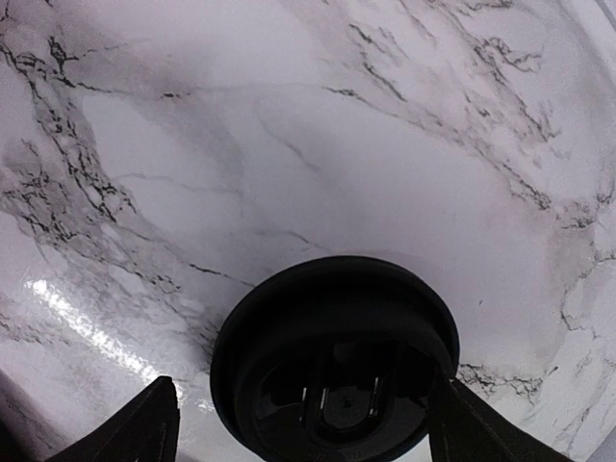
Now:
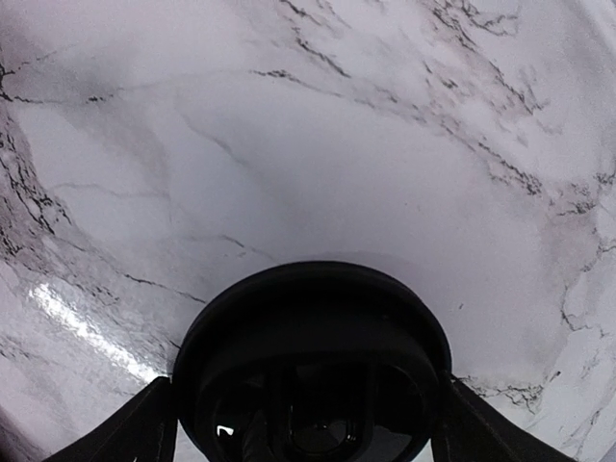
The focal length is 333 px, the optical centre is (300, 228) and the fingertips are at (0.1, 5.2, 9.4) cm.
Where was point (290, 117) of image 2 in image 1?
[355, 131]
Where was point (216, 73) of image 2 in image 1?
[292, 85]
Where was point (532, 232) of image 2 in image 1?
[541, 242]
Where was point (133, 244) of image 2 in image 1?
[201, 236]
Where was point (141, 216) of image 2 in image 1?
[211, 209]
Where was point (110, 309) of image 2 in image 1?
[169, 297]
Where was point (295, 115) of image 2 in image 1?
[360, 130]
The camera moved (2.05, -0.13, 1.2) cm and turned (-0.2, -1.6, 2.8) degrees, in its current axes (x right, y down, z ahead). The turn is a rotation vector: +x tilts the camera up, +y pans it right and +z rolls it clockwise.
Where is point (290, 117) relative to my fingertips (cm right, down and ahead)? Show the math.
Match in image 1: (355, 131)
Lens distortion: small
Corrected for the turn = (355, 131) rotated by (0.2, 1.6, -2.8) degrees = (360, 126)
Shift in x = 360 - 290 = 70 px
Pixels from centre = 360 - 300 = 60 px
Depth = (focal length × move right - pixels from centre × move ahead) / shift = (333 × 2.05 - 60 × 1.2) / 70 = (682.65 - 72) / 70 = 610.65 / 70 = 8.7 cm
Right of the camera = (x - centre x) × depth / focal length = (290 - 300) × 8.7 / 333 = -0.3 cm
Down from the camera = (y - centre y) × depth / focal length = (117 - 228) × 8.7 / 333 = -2.9 cm
Offset = (right, down, depth) - fingertips = (-0.3, -2.9, 8.7) - (0.1, 5.2, 9.4) = (-0.4, -8.1, -0.7) cm
Between the fingers? no
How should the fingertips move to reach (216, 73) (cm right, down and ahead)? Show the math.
Match in image 1: (292, 85)
Lens distortion: too large to triangulate
Depth ≈ 8.0 cm
Right of the camera ≈ -2.2 cm
Down from the camera ≈ -4.1 cm
Offset = (right, down, depth) - fingertips = (-2.2, -4.1, 8.0) - (0.1, 5.2, 9.4) = (-2.3, -9.3, -1.4) cm
Between the fingers? no
